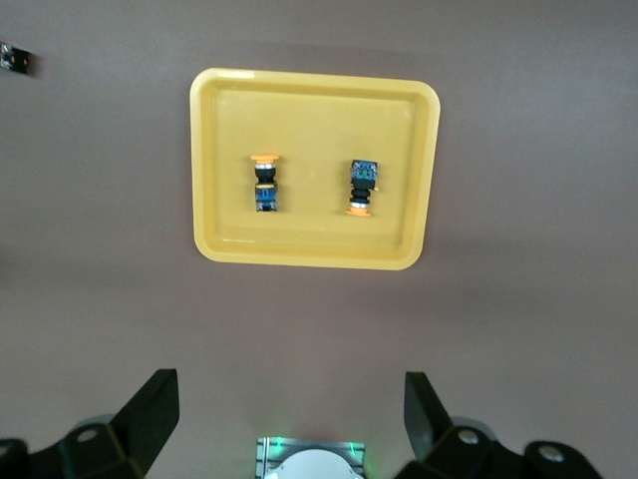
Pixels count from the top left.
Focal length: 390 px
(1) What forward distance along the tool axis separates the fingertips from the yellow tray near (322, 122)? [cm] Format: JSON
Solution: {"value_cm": 40}
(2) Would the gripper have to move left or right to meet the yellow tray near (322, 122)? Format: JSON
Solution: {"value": "right"}
